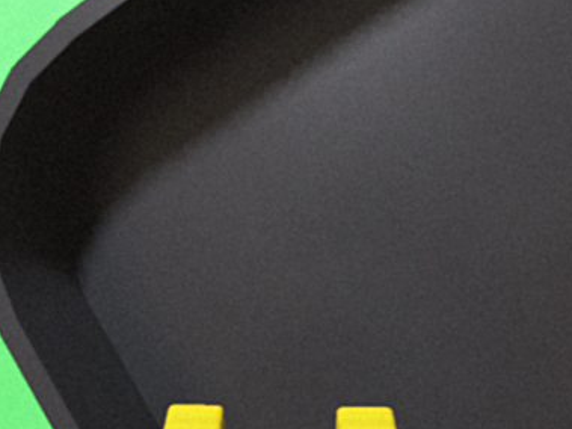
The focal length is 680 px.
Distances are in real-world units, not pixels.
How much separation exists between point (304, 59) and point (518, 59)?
5.9 centimetres

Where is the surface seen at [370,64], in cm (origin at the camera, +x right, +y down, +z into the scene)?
(2.4, -4.2, 19.5)

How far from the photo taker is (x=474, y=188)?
190 mm

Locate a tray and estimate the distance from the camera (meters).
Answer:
(379,224), 0.195 meters

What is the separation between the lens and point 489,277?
0.19 metres

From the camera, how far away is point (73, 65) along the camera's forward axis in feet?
0.59

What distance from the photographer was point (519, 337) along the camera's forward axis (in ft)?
0.62

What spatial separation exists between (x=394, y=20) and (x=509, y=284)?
8.0 cm

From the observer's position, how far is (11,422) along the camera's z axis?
0.715 ft

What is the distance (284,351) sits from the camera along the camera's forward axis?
199mm

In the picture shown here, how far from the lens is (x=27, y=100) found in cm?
17.4

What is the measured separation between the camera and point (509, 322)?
189 millimetres

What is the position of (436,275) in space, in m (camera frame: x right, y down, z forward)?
(0.042, 0.017, 0.192)
